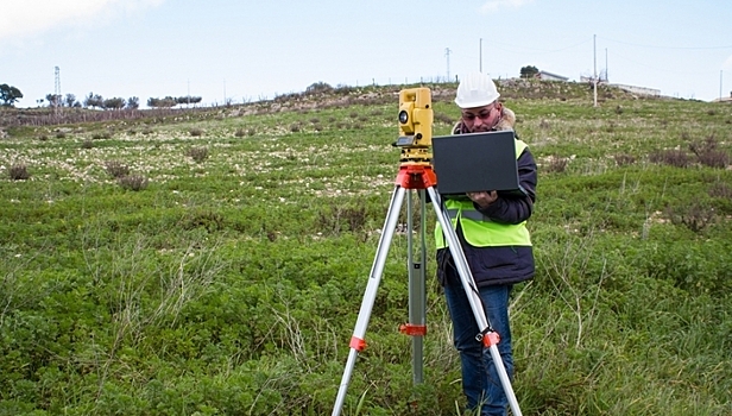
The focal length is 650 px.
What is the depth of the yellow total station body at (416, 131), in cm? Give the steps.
Endpoints: (417, 87), (414, 161)
Real span: about 33.6 cm
Span in pixels = sqrt((417 - 414)^2 + (161 - 87)^2) = 74 px
Distance from the camera = focal length * real span / span in pixels = 650 * 33.6 / 74 = 295.1 cm
